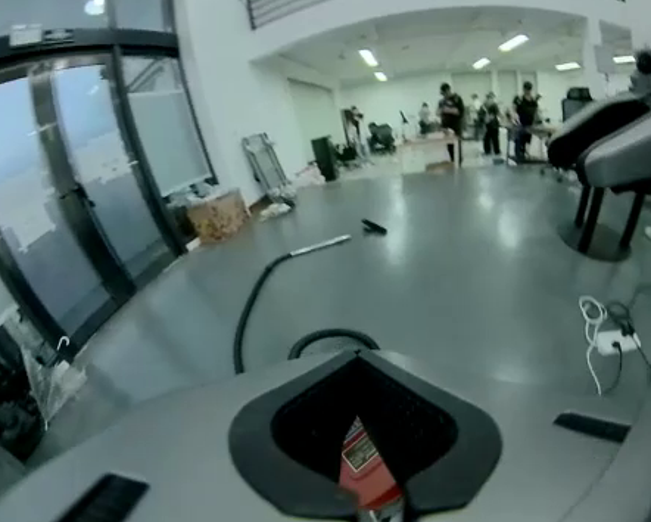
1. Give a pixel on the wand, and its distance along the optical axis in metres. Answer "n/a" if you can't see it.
x=320, y=245, 1.83 metres
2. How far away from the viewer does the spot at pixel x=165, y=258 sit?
2.31 metres
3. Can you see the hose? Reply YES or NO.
YES
